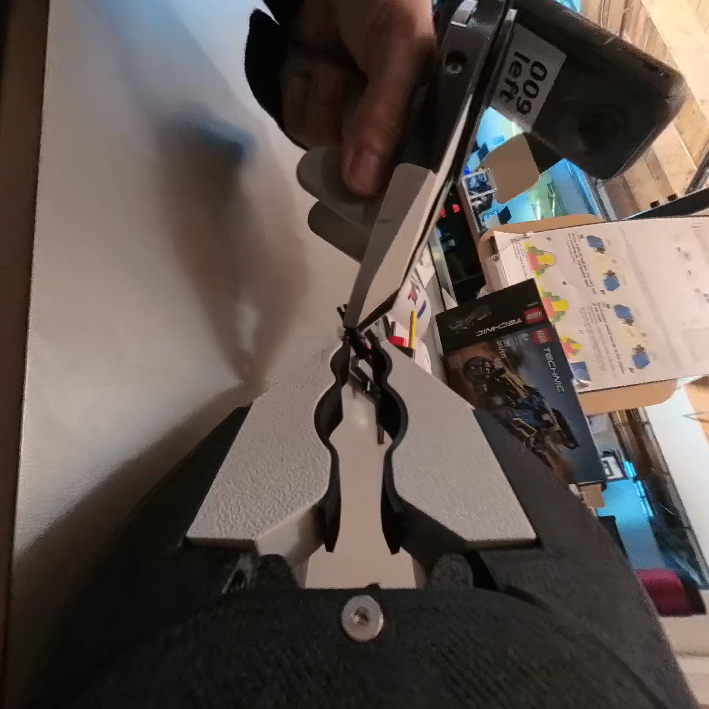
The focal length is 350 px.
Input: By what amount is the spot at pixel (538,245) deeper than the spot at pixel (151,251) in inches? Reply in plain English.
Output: Along the viewing axis, the spot at pixel (538,245) lies beyond the spot at pixel (151,251) by 18.6 inches.
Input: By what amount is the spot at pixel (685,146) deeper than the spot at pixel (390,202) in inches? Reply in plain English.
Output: Along the viewing axis, the spot at pixel (685,146) lies beyond the spot at pixel (390,202) by 183.0 inches.
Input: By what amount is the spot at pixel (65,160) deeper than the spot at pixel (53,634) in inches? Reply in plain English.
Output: Along the viewing axis, the spot at pixel (65,160) lies beyond the spot at pixel (53,634) by 1.5 inches.
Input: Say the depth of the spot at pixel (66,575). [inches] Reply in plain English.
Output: The z-distance from the camera to the spot at pixel (66,575) is 3.1 inches.
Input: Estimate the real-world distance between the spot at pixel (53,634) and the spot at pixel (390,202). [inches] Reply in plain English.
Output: The estimated distance from the spot at pixel (390,202) to the spot at pixel (53,634) is 6.1 inches.
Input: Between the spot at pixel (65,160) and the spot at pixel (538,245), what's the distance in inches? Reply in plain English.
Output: The vector from the spot at pixel (65,160) to the spot at pixel (538,245) has a length of 25.3 inches.
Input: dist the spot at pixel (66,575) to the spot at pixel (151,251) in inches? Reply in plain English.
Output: Taking depth into account, the spot at pixel (66,575) and the spot at pixel (151,251) are 3.9 inches apart.
